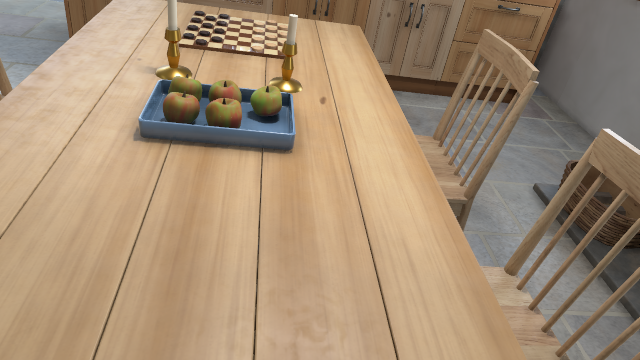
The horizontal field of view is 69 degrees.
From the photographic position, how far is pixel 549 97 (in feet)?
12.067

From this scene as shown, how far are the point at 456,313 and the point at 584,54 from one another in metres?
3.342

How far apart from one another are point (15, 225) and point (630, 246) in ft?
7.611

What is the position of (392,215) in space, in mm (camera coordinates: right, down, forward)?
(127, 62, 815)

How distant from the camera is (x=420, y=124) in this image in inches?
115.19

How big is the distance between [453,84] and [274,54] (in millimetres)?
2281

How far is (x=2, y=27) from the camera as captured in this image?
10.504 ft

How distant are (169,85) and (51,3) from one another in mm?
3494

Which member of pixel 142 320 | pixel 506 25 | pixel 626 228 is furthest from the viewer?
pixel 506 25

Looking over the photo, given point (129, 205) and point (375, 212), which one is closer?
point (129, 205)

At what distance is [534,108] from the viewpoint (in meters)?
3.450

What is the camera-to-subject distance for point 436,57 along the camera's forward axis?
10.334 ft

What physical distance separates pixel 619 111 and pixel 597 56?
1.543 feet

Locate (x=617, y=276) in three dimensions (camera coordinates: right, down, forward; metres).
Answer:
(1.221, 0.396, 1.915)

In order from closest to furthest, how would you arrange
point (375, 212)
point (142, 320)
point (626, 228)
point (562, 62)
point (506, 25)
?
1. point (142, 320)
2. point (375, 212)
3. point (626, 228)
4. point (506, 25)
5. point (562, 62)

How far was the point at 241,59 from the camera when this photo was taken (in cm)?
131.5

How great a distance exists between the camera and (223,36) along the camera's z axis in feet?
4.644

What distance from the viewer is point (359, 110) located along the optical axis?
115.3cm

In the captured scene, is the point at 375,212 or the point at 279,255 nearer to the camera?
the point at 279,255

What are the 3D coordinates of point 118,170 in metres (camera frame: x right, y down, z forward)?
(-0.347, -0.016, 0.804)

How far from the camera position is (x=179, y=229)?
70.5 centimetres

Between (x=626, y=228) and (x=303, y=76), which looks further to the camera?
(x=626, y=228)

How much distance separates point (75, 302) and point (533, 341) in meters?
0.916
